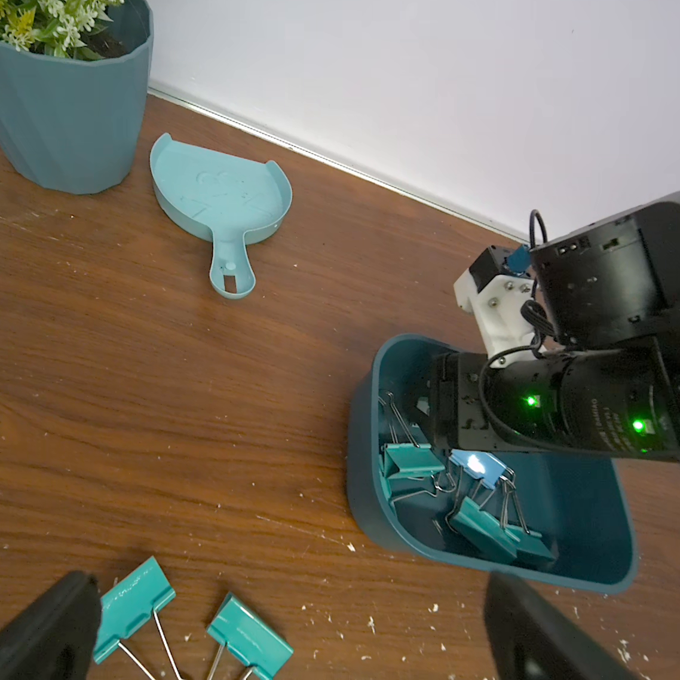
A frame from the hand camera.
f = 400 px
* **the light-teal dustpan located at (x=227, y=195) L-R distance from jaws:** Left: 6.1cm.
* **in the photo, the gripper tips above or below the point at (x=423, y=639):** Above.
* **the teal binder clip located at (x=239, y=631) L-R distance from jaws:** Left: 2.9cm.
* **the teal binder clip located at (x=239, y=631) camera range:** 25.6cm.
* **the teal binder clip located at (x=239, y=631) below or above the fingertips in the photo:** Below.
